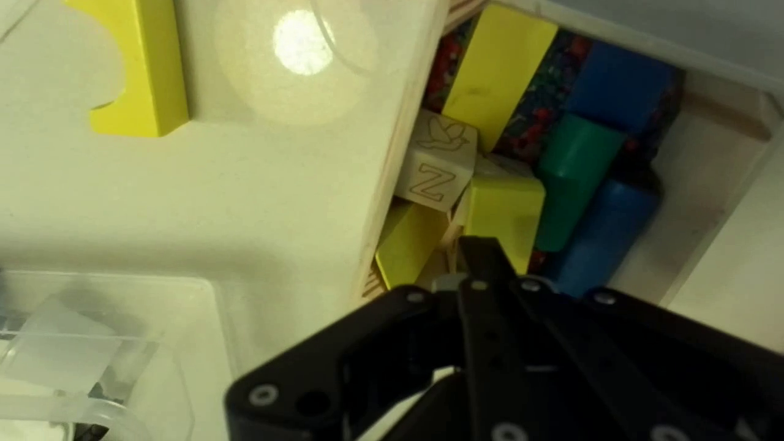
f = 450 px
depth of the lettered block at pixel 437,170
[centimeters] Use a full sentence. The range from the camera to the lettered block at pixel 437,170 is 17.9 cm.
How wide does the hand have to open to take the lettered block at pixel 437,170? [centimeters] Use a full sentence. Measured across, the lettered block at pixel 437,170 comes to 2.7 cm.
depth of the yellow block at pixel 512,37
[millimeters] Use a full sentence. Seen from the camera, the yellow block at pixel 512,37 lies at a depth of 181 mm.
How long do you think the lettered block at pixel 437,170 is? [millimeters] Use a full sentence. From one end to the other, the lettered block at pixel 437,170 is roughly 40 mm.
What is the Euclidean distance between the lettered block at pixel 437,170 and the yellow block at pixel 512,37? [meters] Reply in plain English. Straight-line distance, the lettered block at pixel 437,170 to the yellow block at pixel 512,37: 0.062 m.
